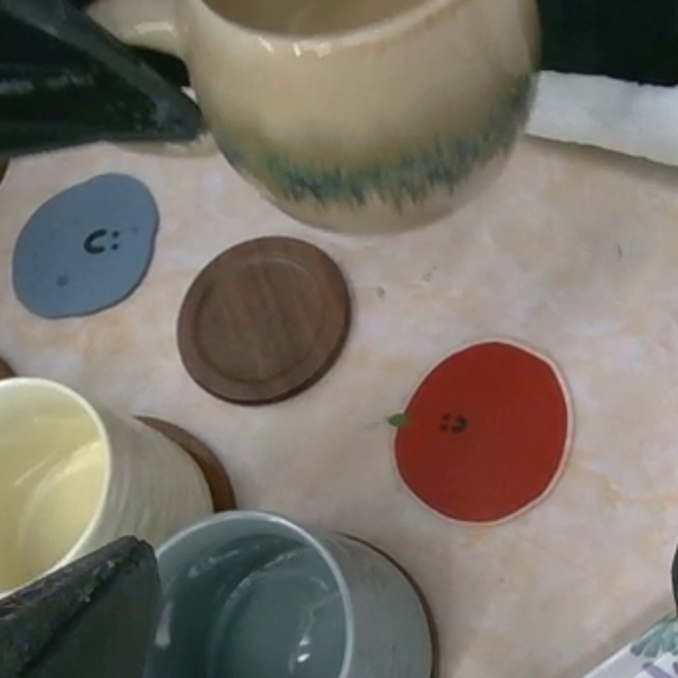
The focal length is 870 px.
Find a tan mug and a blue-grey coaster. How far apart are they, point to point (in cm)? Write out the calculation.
Tan mug: pixel (357, 45), depth: about 19.9 cm
Blue-grey coaster: pixel (89, 234), depth: about 47.1 cm
Offset across the image: about 17.2 cm
Depth offset = 47.1 - 19.9 = 27.2 cm
Distance = sqrt(offset across the image^2 + depth offset^2) = sqrt(17.2^2 + 27.2^2) = 32.2 cm
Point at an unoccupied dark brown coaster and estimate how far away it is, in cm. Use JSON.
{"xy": [268, 306], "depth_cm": 43.1}
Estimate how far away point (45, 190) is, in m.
0.488
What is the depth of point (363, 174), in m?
0.225
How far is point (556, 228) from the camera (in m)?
0.421
